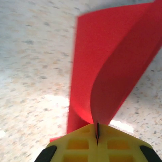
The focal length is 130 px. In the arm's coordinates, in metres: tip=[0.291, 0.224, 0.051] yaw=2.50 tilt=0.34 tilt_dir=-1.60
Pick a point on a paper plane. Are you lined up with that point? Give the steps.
Paper plane: at (116, 60)
Going straight down, the gripper lands at: (106, 109)
Error right in the picture ~ 0.009 m
Error up in the picture ~ 0.048 m
Picture right, in the arm's axes = (cos(yaw), sin(yaw)) = (cos(2.50), sin(2.50)) = (-0.801, 0.598)
Picture up, in the arm's axes = (-sin(yaw), cos(yaw)) = (-0.598, -0.801)
Move = error right * picture right + error up * picture up = 0.009 * (-0.801, 0.598) + 0.048 * (-0.598, -0.801) = (-0.036, -0.033) m
New position = tip + move = (0.291, 0.224) + (-0.036, -0.033) = (0.255, 0.191) m
Distance to move = sqrt((-0.036)**2 + (-0.033)**2) = 0.049 m
Lined up (within 0.02 m)? 0.049 >= 0.02, so no
